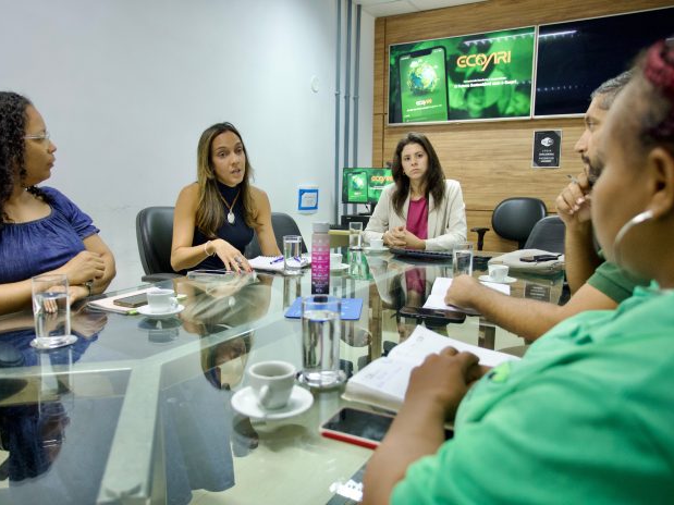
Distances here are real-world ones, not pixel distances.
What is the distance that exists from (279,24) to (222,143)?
2060 millimetres

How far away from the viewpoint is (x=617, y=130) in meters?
0.53

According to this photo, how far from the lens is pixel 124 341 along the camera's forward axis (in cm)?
119

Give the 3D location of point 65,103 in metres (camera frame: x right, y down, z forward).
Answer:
(-1.45, -0.80, 2.61)

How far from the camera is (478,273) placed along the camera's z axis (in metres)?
2.05

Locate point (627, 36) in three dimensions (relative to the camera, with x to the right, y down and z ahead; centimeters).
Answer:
(246, -183, 427)

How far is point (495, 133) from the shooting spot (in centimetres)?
486

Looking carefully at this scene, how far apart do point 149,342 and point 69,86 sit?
6.77 feet

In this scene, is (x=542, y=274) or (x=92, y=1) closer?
(x=542, y=274)

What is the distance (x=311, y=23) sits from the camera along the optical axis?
4.49 m

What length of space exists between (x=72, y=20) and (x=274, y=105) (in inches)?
70.3

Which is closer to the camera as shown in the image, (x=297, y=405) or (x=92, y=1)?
(x=297, y=405)

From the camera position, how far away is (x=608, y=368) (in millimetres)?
448

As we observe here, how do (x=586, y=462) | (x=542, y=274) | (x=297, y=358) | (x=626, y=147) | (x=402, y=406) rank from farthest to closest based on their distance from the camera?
(x=542, y=274) → (x=297, y=358) → (x=402, y=406) → (x=626, y=147) → (x=586, y=462)

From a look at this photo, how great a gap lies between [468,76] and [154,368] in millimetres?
4647

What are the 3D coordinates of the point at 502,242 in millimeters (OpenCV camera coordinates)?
(1584, -99, 4796)

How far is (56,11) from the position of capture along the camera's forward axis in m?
2.51

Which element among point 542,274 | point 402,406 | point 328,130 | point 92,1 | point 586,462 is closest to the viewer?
point 586,462

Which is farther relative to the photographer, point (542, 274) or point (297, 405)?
point (542, 274)

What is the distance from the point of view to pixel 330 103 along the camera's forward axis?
486 cm

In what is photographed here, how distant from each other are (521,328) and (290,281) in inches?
35.4

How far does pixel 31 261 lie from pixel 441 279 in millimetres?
1440

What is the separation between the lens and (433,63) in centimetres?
506
